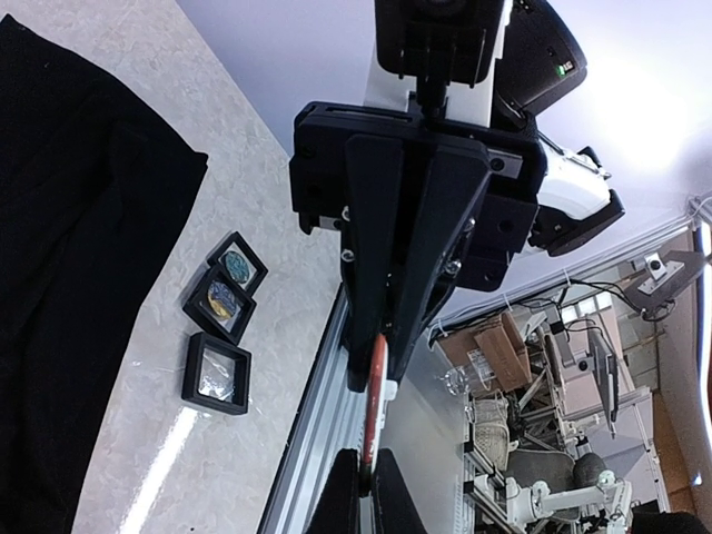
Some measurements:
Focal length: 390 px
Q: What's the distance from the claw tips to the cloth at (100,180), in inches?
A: Around 14.3 in
